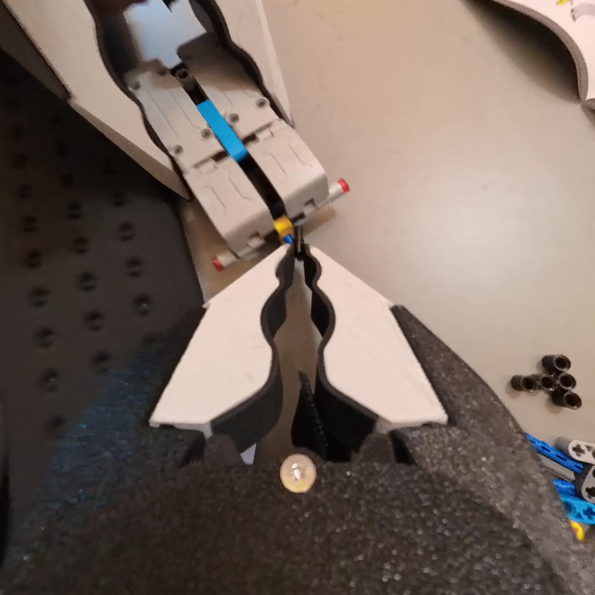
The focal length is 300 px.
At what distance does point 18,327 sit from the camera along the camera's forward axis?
154mm

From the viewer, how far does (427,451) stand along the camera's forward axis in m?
0.060

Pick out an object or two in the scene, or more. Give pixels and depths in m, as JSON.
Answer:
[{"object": "gripped grey panel assembly", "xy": [253, 171], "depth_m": 0.149}]

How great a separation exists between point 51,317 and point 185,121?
0.118m

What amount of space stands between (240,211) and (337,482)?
4.41 inches

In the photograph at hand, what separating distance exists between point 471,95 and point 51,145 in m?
0.250

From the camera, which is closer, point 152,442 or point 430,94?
point 152,442

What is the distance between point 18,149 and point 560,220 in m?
0.305

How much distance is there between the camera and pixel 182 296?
0.159m

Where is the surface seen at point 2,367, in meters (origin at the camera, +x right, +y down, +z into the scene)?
(-0.141, 0.033, 0.150)

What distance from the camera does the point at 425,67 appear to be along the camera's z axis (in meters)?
0.182

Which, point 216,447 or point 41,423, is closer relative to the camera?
point 216,447

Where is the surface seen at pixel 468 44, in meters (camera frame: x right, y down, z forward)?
(0.108, -0.160, 0.180)

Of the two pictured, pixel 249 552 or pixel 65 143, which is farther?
pixel 65 143

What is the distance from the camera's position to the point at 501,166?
165 mm

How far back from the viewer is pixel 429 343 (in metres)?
0.082

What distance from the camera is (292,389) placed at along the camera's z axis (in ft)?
0.523

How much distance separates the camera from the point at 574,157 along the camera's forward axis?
0.160 meters
